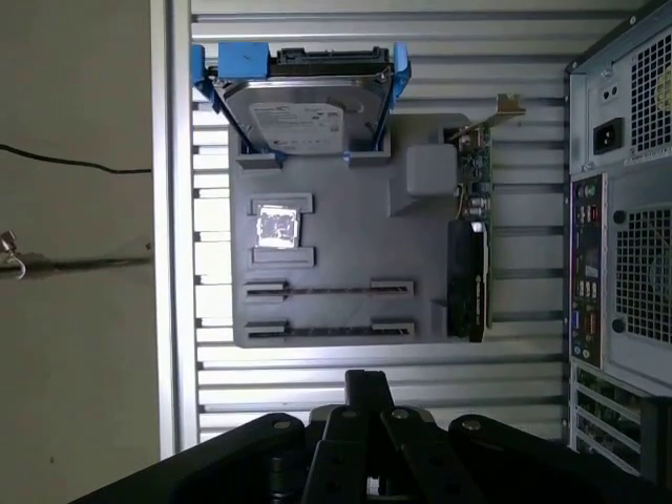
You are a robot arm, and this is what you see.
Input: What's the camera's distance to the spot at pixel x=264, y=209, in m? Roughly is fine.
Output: It's roughly 0.36 meters from the lens.
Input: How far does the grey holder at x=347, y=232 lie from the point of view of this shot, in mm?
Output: About 370 millimeters.
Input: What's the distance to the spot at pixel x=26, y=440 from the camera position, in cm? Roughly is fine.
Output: Around 119 centimeters.
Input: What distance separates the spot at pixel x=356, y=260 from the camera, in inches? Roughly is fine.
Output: 15 inches.
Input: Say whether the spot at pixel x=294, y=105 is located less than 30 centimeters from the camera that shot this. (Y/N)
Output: Y
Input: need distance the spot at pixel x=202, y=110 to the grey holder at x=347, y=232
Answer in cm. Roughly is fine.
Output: Looks like 17 centimeters.
